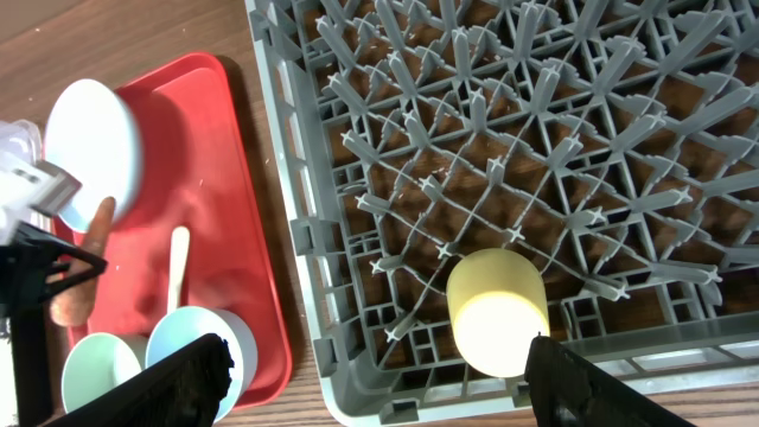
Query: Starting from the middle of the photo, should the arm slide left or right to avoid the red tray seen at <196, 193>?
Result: Right
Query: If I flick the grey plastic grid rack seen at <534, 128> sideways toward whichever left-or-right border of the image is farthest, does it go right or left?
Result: Left
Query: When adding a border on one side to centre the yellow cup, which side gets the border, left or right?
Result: Right
